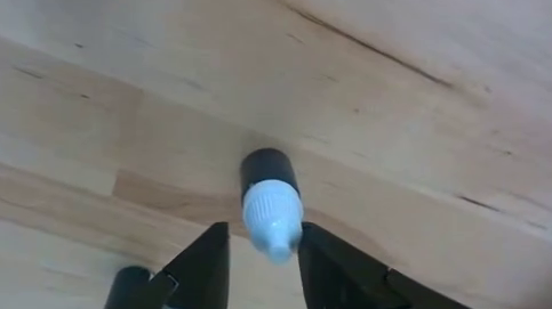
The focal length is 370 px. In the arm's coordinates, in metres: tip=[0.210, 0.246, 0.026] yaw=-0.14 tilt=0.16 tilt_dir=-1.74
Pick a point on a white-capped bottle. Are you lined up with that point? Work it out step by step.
White-capped bottle: at (270, 209)
Where the gripper would land: (272, 243)
Gap right in the image: about -0.001 m
Gap up in the image: about 0.013 m
Image right, in the arm's axes = (cos(yaw), sin(yaw)) = (cos(-0.14), sin(-0.14)) = (0.990, -0.140)
Image up, in the arm's axes = (-sin(yaw), cos(yaw)) = (0.140, 0.990)
Move = gap right * image right + gap up * image up = -0.001 * (0.990, -0.140) + 0.013 * (0.140, 0.990) = (0.001, 0.013) m
New position = tip + move = (0.210, 0.246) + (0.001, 0.013) = (0.211, 0.259) m
Length of the move = sqrt(0.001^2 + 0.013^2) = 0.013 m
Lined up (within 0.02 m)? 0.013 < 0.02, so yes
